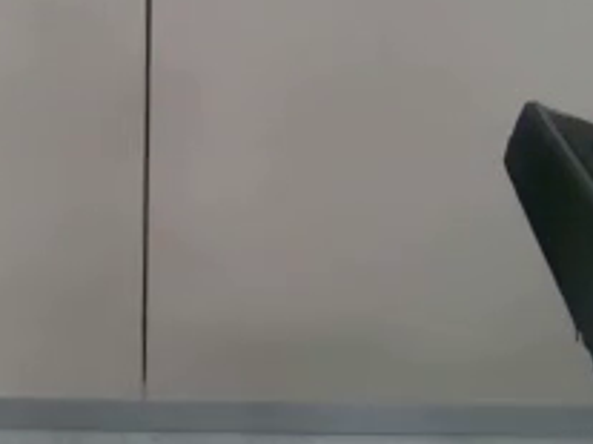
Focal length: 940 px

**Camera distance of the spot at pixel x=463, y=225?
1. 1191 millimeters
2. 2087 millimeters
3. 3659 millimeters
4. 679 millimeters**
4

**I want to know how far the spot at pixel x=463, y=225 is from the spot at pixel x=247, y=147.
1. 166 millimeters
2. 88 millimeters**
1

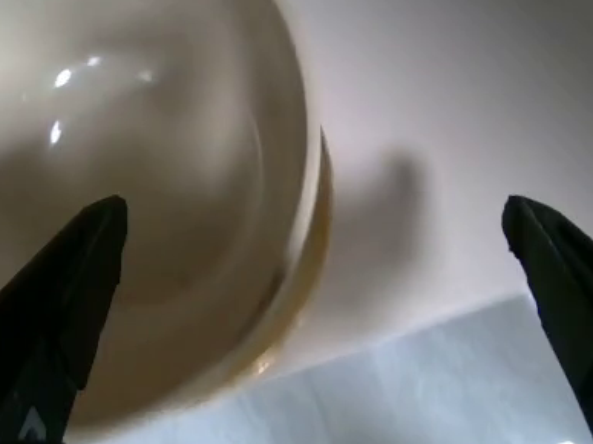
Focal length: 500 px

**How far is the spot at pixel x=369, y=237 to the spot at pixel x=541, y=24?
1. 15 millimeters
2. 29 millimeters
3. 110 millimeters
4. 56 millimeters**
3

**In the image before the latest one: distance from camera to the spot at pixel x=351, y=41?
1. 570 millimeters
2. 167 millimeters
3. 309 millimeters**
1

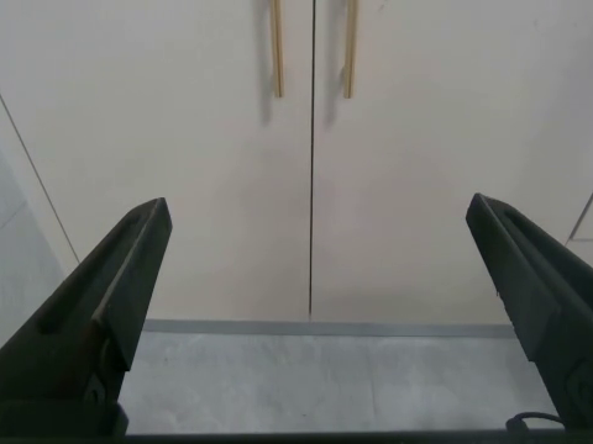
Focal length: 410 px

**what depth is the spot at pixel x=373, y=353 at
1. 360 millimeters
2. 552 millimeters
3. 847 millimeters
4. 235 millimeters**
3

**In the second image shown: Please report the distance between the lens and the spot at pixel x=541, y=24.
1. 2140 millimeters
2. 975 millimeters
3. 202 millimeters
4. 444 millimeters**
3

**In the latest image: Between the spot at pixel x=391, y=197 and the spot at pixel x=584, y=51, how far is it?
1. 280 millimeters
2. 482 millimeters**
1

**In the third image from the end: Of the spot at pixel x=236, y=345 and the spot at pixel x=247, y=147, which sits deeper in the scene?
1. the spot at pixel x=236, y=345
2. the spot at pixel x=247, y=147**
1

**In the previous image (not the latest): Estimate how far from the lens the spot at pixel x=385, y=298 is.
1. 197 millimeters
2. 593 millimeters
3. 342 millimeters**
1

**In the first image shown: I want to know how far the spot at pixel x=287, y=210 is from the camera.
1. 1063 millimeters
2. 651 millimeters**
2

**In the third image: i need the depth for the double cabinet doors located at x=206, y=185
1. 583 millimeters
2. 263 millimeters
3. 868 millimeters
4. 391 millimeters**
1

